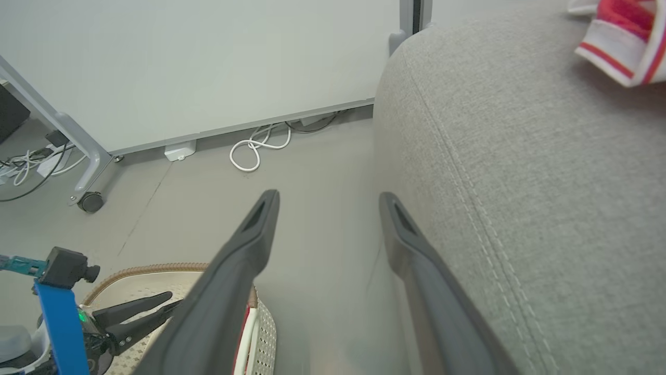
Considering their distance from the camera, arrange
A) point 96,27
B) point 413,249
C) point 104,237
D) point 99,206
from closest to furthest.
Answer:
point 413,249 < point 96,27 < point 104,237 < point 99,206

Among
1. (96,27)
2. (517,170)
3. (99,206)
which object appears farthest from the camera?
(99,206)

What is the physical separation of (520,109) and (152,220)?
808 millimetres

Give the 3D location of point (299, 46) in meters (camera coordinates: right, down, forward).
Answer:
(-0.075, -0.333, 0.603)

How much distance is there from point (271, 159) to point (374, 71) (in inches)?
14.72

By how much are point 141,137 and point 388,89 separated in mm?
809

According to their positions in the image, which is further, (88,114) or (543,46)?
(88,114)

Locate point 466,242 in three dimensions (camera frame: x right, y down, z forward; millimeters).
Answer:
(79, 33, 146)

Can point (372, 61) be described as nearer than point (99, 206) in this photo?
Yes

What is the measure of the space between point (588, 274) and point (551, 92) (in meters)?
0.12

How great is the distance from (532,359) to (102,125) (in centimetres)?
102.7

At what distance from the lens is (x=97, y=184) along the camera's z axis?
833 mm

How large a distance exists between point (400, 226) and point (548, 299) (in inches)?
3.28

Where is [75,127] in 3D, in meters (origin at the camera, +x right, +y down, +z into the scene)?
(-0.764, -0.173, 0.725)

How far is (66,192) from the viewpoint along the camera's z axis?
84.0cm

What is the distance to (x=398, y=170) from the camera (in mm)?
243

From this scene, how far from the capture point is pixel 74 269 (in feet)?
0.76

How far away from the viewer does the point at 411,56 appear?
0.933ft

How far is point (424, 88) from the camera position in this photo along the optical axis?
9.33 inches

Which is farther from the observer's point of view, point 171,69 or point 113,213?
point 113,213

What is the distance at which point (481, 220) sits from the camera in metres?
0.14

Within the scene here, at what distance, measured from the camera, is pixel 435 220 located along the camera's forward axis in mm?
173

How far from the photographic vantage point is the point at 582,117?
144 mm
